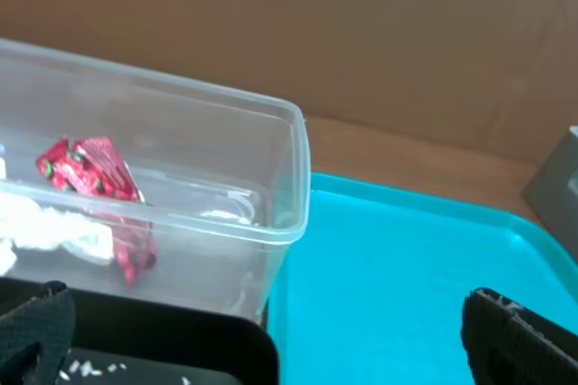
Q1. Tell me whether the red wrapper is left or right of the end effector.
A1. left

Q2. How far ahead along the tool axis is the red wrapper from the TCP in m?
A2. 0.218

